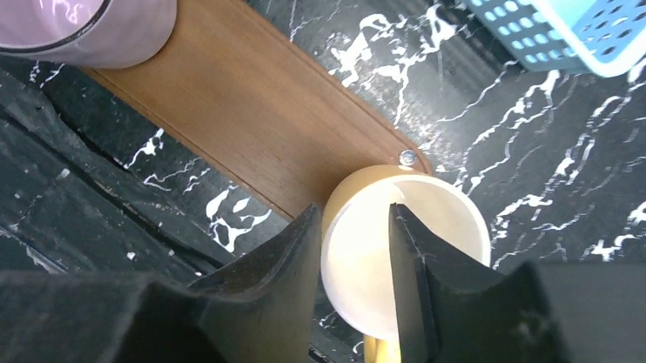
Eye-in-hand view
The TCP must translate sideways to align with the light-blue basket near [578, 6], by 17.9 centimeters right.
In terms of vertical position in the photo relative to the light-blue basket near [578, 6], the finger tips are further down.
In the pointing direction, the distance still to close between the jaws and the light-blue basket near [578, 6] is 20.3 centimeters.
